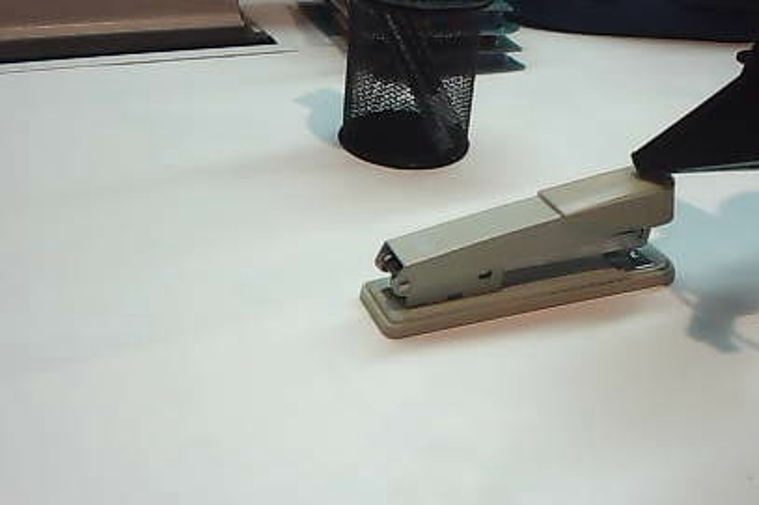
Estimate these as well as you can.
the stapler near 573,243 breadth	5.1 cm
